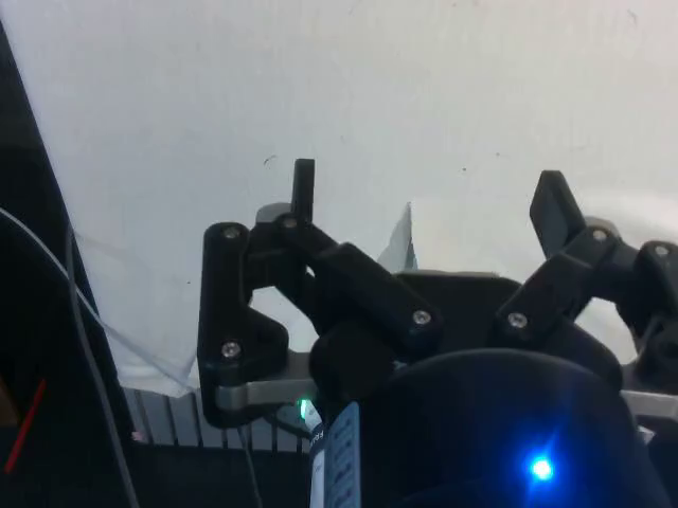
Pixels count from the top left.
Question: Give the depth of the surface at (x=138, y=362) relative to the camera.
Answer: 945 millimetres

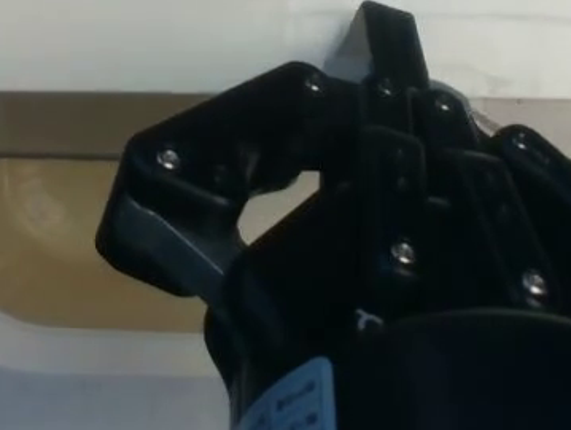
Question: Give the depth of the surface at (x=436, y=59) relative to the camera.
Answer: 290 millimetres

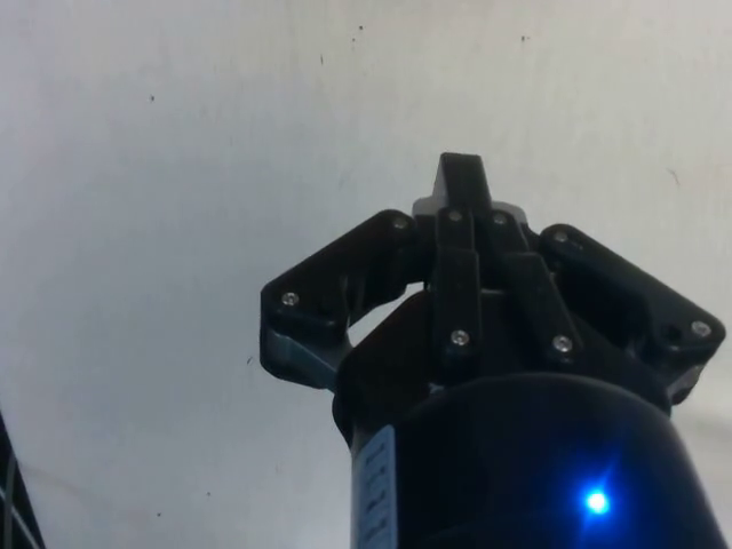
Question: Give the depth of the surface at (x=324, y=440) relative to the camera.
Answer: 638 millimetres

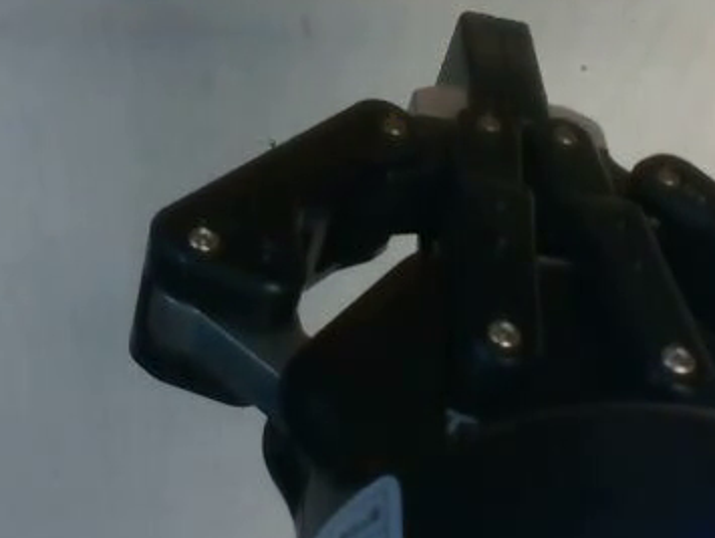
Question: Give the depth of the surface at (x=51, y=377) relative to the camera.
Answer: 454 millimetres

